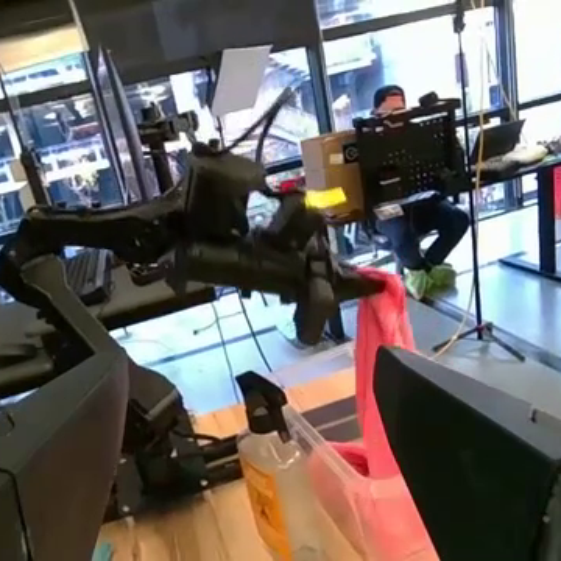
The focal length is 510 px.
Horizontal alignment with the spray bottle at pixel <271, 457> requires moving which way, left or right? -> Right.
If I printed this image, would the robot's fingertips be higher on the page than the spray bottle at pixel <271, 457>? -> Yes.
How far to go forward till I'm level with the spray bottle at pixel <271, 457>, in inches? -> 12.6 inches.
